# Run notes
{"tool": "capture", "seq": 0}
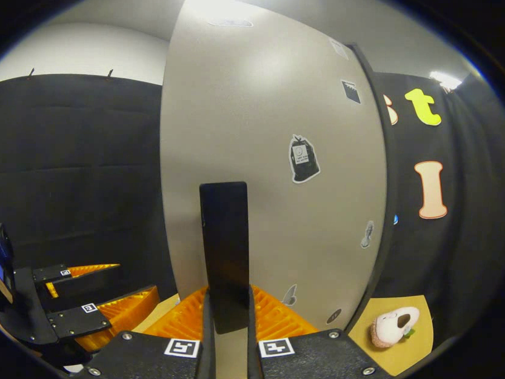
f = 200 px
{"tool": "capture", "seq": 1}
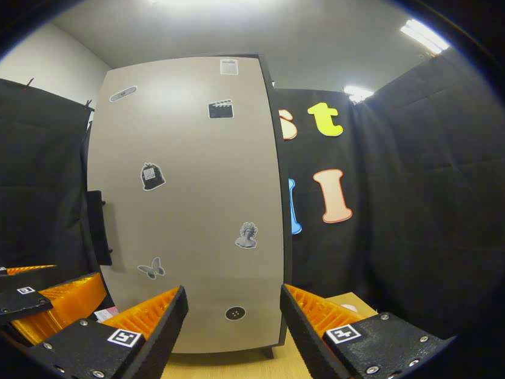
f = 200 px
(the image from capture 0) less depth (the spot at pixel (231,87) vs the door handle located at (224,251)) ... The door handle located at (224,251)
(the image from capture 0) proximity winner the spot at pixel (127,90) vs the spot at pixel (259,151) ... The spot at pixel (259,151)
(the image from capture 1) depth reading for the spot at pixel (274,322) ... 0.325 meters
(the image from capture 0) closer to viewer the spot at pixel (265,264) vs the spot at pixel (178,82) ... The spot at pixel (178,82)
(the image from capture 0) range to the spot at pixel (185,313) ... 0.091 meters
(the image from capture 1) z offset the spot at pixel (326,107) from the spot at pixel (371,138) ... 0.160 meters
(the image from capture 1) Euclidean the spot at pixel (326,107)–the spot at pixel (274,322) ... 1.244 meters
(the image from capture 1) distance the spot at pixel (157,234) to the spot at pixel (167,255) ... 0.045 meters
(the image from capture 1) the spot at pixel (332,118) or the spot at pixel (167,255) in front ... The spot at pixel (167,255)
